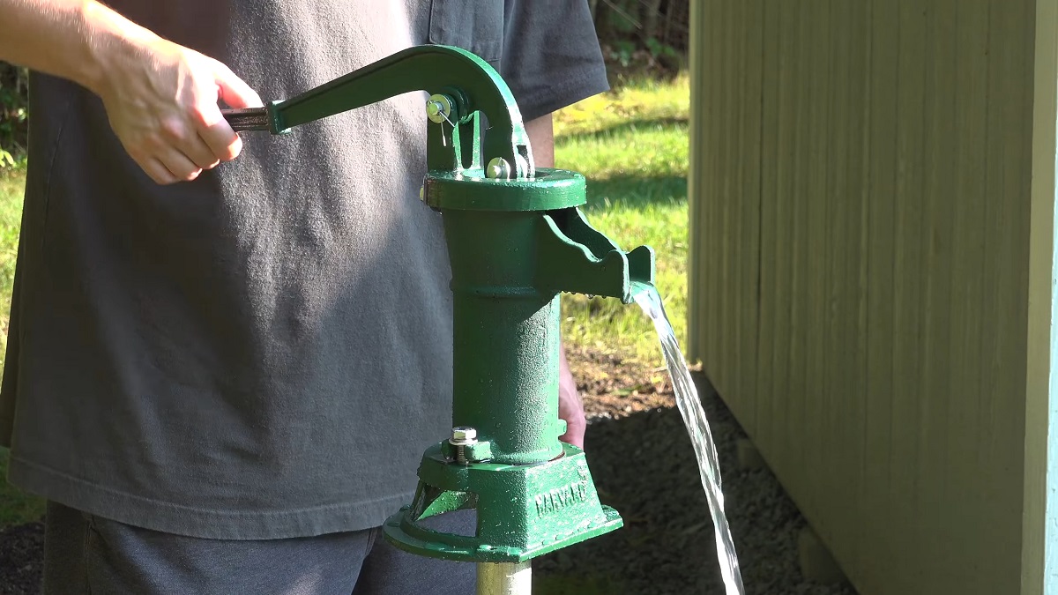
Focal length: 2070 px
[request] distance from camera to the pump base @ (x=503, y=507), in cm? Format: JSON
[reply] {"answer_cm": 161.1}
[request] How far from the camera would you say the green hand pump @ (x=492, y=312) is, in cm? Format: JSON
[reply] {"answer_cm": 162.0}
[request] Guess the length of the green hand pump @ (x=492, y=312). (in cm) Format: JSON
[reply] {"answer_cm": 43.3}
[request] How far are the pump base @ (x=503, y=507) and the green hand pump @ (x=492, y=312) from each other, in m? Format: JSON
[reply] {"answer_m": 0.152}
